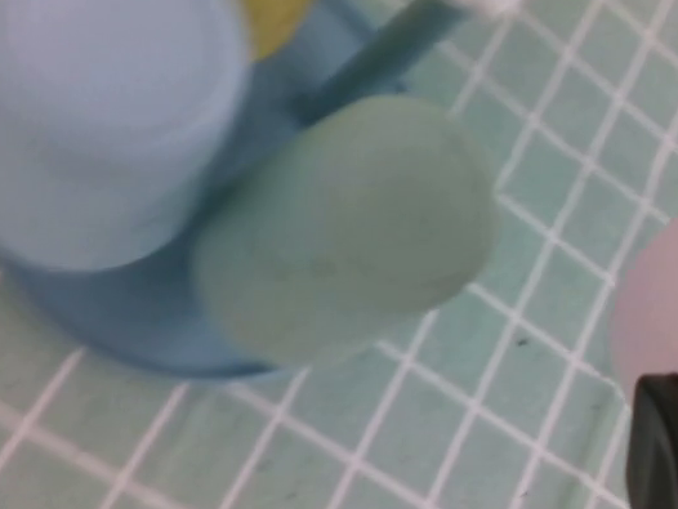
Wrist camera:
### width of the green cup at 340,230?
5.6 cm.

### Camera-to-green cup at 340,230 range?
19.3 cm.

